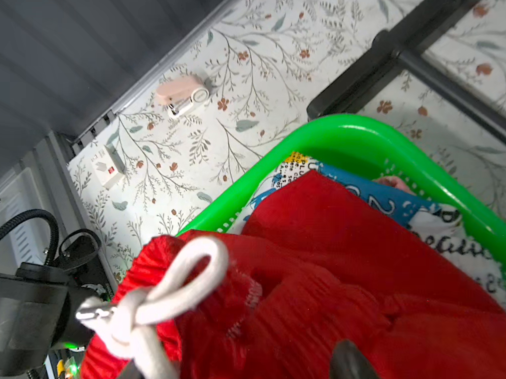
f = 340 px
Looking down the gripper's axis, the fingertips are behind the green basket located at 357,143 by 202 mm.
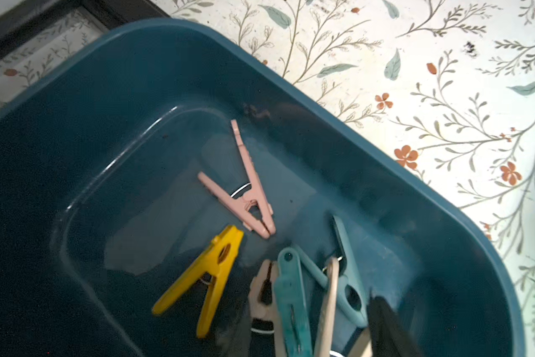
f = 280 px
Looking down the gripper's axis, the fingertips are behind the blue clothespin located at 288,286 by 44 mm.
